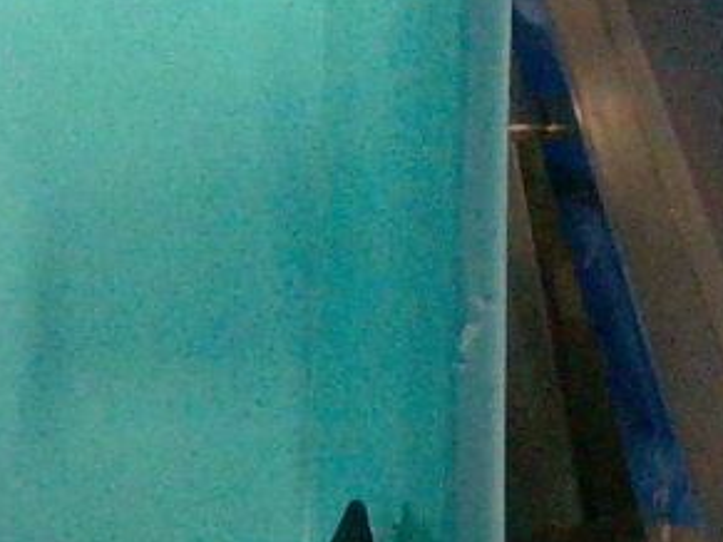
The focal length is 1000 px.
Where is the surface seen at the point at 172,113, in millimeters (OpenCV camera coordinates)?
(-36, -30, 186)

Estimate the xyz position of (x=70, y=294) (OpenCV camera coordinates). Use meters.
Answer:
(-0.051, 0.004, 0.172)

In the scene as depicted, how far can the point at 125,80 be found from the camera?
0.186 meters

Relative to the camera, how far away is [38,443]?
0.535ft

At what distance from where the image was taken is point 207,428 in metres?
0.167

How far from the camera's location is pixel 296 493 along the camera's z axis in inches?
6.52

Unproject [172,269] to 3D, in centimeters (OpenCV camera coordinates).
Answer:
(-3.4, 0.0, 17.6)

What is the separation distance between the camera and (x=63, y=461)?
0.163 m

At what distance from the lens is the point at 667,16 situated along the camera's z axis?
0.357 metres

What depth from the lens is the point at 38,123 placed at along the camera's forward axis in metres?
0.182

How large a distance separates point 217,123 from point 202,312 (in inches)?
1.45

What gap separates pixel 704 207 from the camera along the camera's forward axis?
0.309 meters

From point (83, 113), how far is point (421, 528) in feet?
0.411

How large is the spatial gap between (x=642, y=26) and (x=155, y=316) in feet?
0.816

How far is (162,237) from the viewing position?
0.584ft

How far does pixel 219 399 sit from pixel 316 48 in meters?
0.070

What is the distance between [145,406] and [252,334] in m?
0.022

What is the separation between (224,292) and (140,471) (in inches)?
1.36
